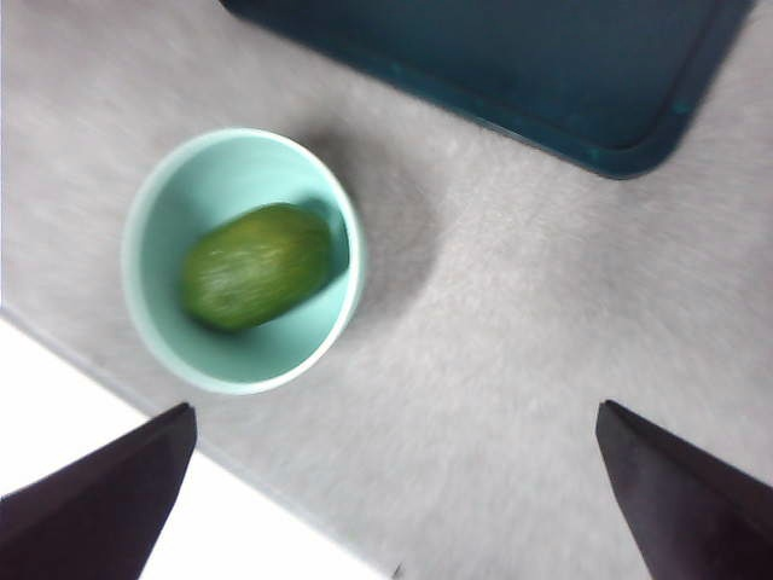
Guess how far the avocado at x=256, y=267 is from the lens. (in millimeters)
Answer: 256
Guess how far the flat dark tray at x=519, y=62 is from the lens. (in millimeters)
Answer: 269
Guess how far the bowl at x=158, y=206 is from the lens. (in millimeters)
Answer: 269
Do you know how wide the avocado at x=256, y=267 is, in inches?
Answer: 2.0
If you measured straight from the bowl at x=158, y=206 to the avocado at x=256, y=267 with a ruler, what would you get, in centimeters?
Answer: 6.1
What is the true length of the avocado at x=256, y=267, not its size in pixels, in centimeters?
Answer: 8.3
